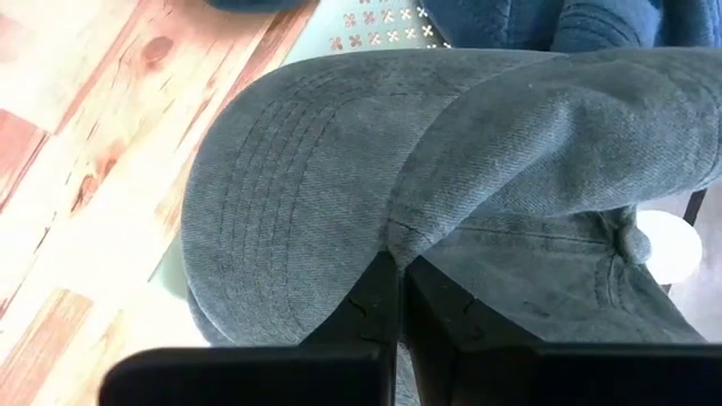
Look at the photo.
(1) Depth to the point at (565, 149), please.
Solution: 4.2 in
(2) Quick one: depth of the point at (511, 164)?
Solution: 4.0 in
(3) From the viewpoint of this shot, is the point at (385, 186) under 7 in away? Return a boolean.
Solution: true
